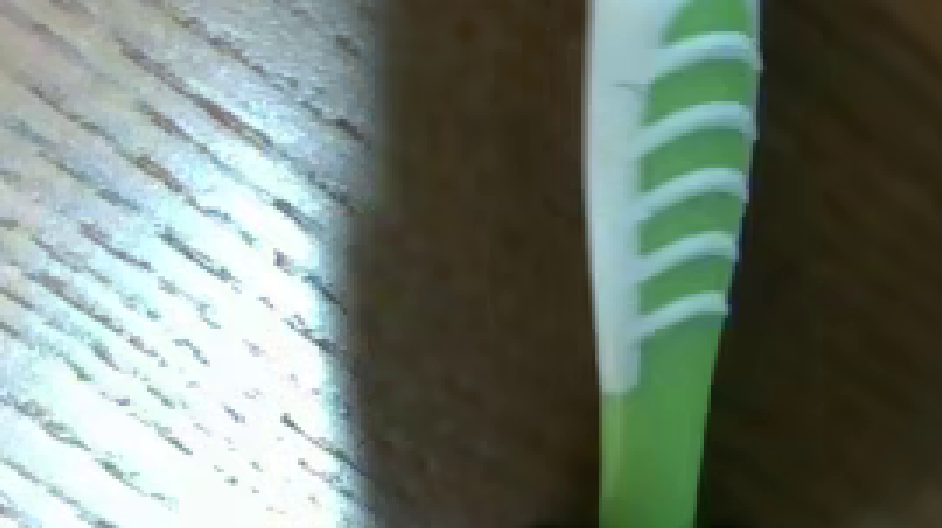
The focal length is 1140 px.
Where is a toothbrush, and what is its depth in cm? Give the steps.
Position in the image: (674, 71)
Edges: (586, 174), (747, 174)
Size in the image = 747 - 586 = 161 px
True size ≈ 1.3 cm
Distance from the camera = focal length × true size / size in the image = 1140 × 1.3 / 161 = 9.2 cm
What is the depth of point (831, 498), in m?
0.099
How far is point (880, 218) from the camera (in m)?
0.092
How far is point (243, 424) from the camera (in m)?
0.098
